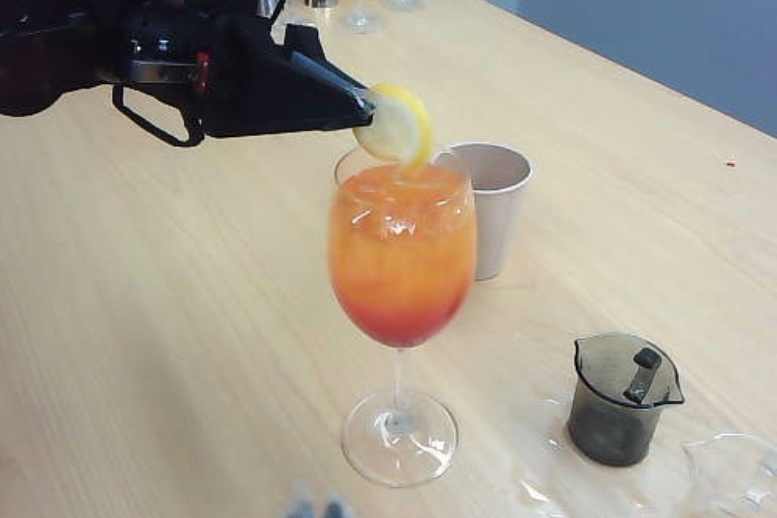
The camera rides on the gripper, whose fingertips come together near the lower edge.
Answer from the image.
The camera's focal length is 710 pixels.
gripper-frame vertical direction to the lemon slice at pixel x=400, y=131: down
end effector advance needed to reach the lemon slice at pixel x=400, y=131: 264 millimeters
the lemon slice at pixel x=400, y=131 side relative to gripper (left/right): right
